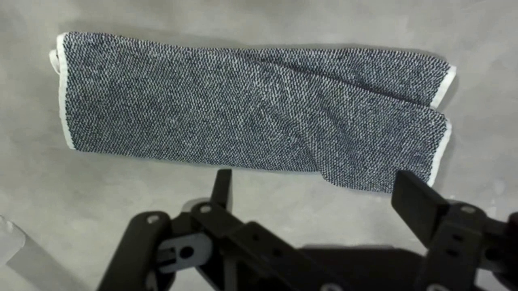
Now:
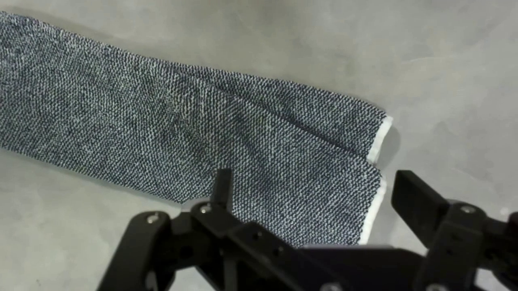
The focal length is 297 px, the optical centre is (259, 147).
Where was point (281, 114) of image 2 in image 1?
[354, 82]
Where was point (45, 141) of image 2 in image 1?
[148, 142]
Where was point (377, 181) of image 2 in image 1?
[443, 125]
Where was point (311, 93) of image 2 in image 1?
[378, 57]
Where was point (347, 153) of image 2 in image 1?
[415, 106]
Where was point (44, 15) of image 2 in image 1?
[108, 25]
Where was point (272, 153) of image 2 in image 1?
[351, 118]
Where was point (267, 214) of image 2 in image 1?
[353, 169]
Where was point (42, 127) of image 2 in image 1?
[143, 132]
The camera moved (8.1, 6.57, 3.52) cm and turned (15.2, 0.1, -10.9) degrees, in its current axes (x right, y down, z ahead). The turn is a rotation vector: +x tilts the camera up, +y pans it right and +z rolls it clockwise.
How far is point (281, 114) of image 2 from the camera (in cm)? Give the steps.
In image 1: (354, 82)
Lens distortion: small
Corrected for the turn = (354, 82) rotated by (-15.2, -0.1, 10.9) degrees = (355, 180)
Parallax in x = 355 - 281 = 74 px
Pixels from centre = 355 - 259 = 96 px
Depth = (focal length * move right - pixels from centre * move ahead) / parallax = (297 * 8.1 - 96 * 3.52) / 74 = (2405.7 - 337.92) / 74 = 2067.78 / 74 = 27.9 cm
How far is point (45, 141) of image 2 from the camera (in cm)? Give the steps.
In image 1: (148, 142)
Lens distortion: small
Corrected for the turn = (148, 142) rotated by (-15.2, -0.1, 10.9) degrees = (140, 200)
Parallax in x = 140 - 45 = 95 px
Pixels from centre = 140 - 259 = -119 px
Depth = (focal length * move right - pixels from centre * move ahead) / parallax = (297 * 8.1 - (-119) * 3.52) / 95 = (2405.7 - (-418.88)) / 95 = 2824.58 / 95 = 29.7 cm
